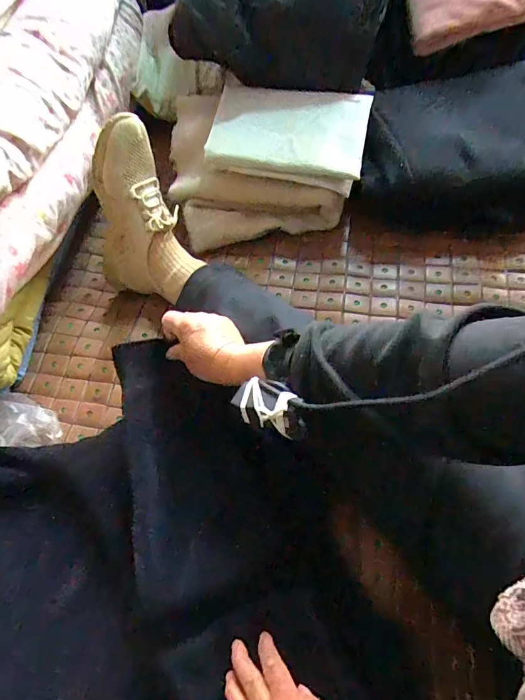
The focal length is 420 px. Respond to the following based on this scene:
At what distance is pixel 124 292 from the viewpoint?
65.5cm

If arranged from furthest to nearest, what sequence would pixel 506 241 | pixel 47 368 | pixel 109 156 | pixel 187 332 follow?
1. pixel 506 241
2. pixel 47 368
3. pixel 109 156
4. pixel 187 332

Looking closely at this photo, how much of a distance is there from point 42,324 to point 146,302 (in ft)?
0.51

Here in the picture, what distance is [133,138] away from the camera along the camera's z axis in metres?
0.54

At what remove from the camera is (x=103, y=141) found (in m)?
0.53

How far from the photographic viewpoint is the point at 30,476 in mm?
490

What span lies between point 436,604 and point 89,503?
387 millimetres

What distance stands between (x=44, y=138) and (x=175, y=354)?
1.061ft

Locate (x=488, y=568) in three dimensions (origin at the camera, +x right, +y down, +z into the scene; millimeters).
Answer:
(232, 224, 429)

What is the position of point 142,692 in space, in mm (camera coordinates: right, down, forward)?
(-114, 326, 390)

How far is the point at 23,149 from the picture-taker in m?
0.50

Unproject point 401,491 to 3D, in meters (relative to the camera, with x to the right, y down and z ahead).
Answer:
(0.152, 0.156, 0.460)

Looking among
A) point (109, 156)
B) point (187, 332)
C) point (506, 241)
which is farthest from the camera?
point (506, 241)

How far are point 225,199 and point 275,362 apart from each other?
35.3 centimetres

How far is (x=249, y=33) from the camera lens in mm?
629

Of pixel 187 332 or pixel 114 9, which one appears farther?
pixel 114 9

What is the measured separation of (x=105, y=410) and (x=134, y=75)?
562mm

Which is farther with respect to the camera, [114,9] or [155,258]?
[114,9]

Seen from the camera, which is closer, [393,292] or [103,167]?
[103,167]

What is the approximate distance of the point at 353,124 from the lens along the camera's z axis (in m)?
0.61

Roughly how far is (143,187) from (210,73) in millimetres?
309

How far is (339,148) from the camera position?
612 millimetres

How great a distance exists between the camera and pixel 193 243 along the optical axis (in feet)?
2.22
